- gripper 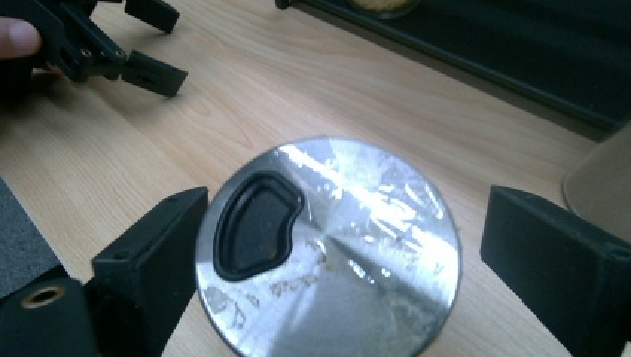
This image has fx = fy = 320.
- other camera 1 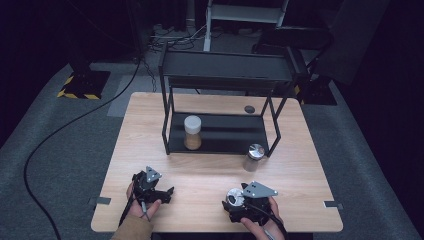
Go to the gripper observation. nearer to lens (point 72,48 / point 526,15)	point 72,48
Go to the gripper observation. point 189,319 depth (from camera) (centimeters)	14.3
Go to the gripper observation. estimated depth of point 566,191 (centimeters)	17.1
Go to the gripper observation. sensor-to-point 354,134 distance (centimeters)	20.5
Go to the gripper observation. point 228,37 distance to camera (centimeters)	27.5
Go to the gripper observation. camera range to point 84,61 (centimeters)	17.3
